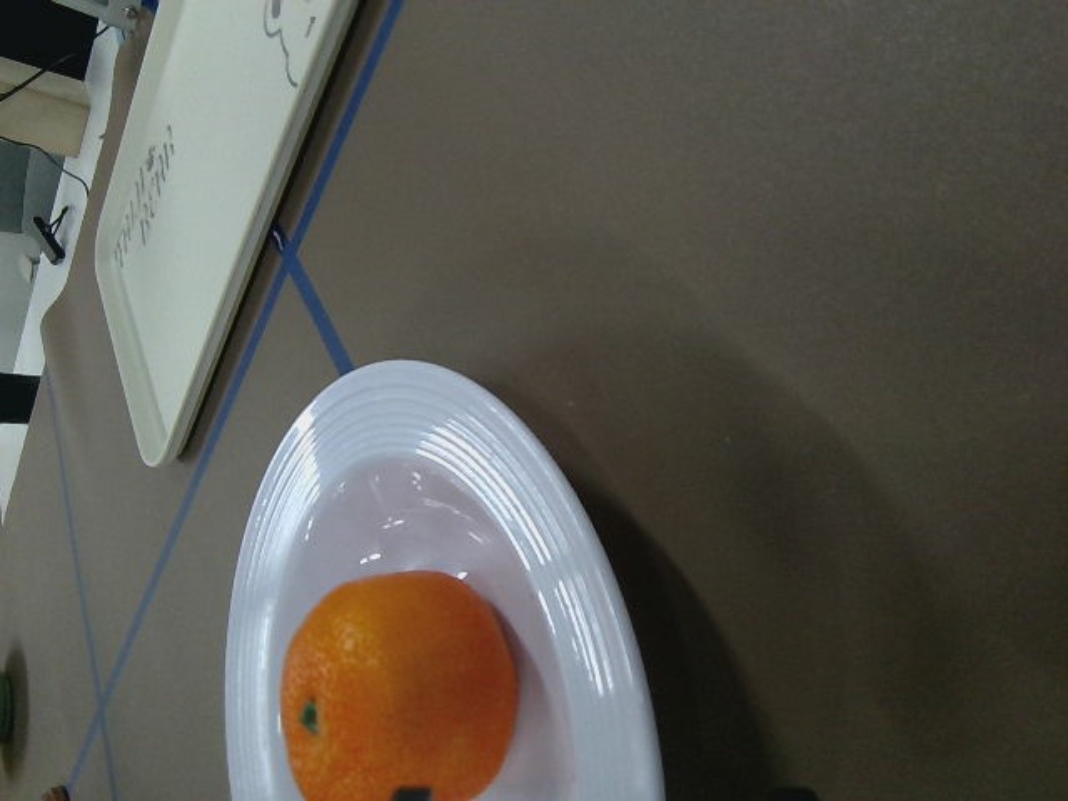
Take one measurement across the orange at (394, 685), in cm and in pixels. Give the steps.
Physical size: about 6.1 cm
Opposite edges: (282, 685), (516, 685)
Size in the image = 516 - 282 = 234 px
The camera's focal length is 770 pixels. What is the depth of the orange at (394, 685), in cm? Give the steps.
Depth = focal length * physical size / size in the image = 770 * 6.1 / 234 = 20.1 cm
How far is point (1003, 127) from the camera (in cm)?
14.9
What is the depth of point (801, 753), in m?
0.169
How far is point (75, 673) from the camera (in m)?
0.615
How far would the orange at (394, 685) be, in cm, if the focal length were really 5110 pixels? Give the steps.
Depth = focal length * physical size / size in the image = 5110 * 6.1 / 234 = 133.2 cm
